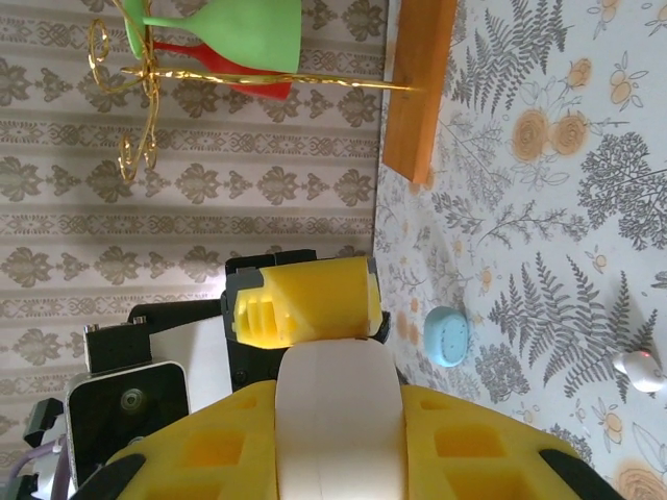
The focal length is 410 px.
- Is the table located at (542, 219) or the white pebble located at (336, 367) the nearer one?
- The white pebble is closest.
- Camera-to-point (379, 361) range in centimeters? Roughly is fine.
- Somewhere near 9 cm.
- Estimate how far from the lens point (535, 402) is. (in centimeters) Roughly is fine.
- The depth is 32 cm.
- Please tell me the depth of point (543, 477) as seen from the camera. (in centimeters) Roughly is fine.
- Looks like 6 cm.
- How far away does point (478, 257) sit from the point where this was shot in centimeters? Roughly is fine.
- Its depth is about 39 cm.
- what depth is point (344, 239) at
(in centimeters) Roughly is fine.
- 77 cm or so.
